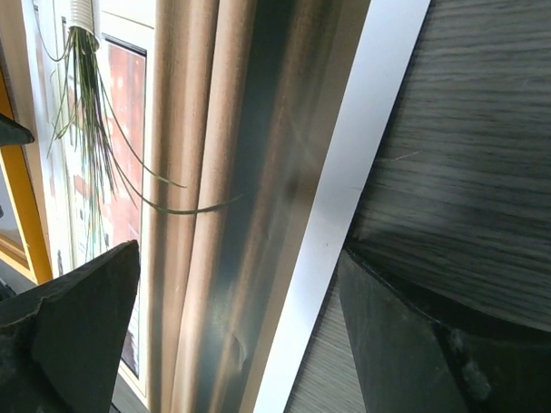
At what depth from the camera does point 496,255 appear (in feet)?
0.40

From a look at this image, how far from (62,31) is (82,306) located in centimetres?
23.3

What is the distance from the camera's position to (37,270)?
40.9 cm

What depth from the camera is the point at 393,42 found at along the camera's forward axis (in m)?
0.12

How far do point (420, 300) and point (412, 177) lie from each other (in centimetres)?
5.0

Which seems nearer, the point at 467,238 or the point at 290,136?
the point at 467,238

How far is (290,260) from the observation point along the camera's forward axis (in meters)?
0.17

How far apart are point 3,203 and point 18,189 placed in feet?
0.45

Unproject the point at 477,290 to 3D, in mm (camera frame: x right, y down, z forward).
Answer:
(63, 26, 127)

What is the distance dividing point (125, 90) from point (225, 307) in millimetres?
135

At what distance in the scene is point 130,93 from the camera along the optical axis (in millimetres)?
217

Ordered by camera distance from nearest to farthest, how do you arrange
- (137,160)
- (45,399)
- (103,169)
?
1. (45,399)
2. (137,160)
3. (103,169)

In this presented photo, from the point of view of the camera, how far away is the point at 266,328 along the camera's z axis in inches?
7.65

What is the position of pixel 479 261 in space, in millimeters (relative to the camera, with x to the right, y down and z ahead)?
(62, 17, 124)

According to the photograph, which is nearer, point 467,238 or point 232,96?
point 467,238

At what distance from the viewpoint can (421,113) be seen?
124 mm

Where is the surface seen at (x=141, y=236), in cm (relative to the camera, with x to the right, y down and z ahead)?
(-8.9, 2.0, 25.2)

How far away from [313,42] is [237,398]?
0.20m

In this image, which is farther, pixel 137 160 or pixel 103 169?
pixel 103 169

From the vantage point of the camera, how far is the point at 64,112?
0.28m

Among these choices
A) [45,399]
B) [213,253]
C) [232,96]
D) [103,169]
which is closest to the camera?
[45,399]

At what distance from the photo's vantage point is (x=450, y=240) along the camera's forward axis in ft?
0.42

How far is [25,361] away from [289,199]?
0.11m
